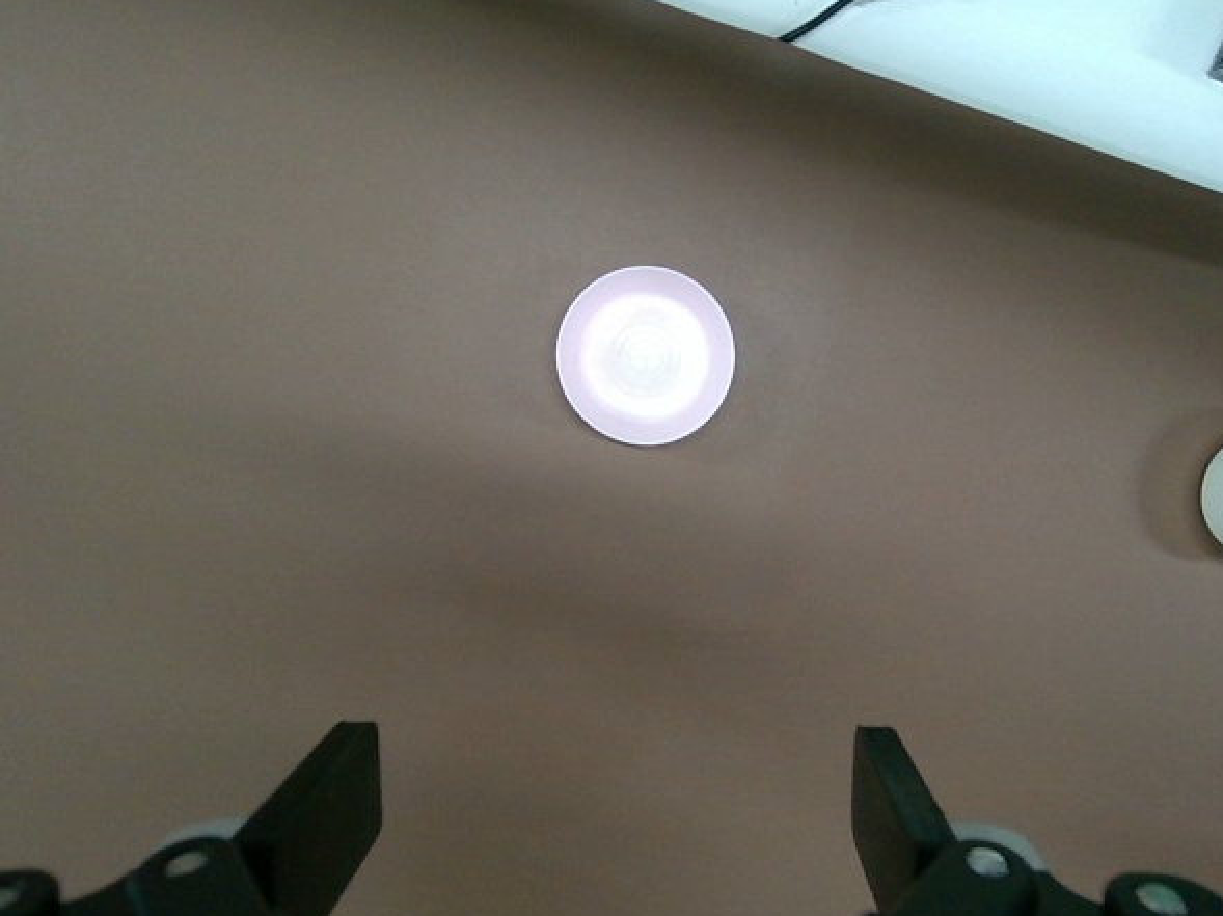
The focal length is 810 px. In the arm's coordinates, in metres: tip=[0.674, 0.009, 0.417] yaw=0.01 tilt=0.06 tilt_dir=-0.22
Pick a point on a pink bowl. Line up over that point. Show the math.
Pink bowl: at (644, 354)
Where the gripper would land: (621, 464)
Gap right in the image ~ 0.019 m
Gap up in the image ~ 0.079 m
Image right, in the arm's axes = (cos(yaw), sin(yaw)) = (cos(0.01), sin(0.01)) = (1.000, 0.010)
Image up, in the arm's axes = (-sin(yaw), cos(yaw)) = (-0.010, 1.000)
Move = gap right * image right + gap up * image up = 0.019 * (1.000, 0.010) + 0.079 * (-0.010, 1.000) = (0.018, 0.079) m
Target = tip + move = (0.674, 0.009) + (0.018, 0.079) = (0.692, 0.088) m
Distance to move = sqrt(0.018**2 + 0.079**2) = 0.081 m
Lined up to begin with (within 0.02 m)? 0.081 >= 0.02, so no
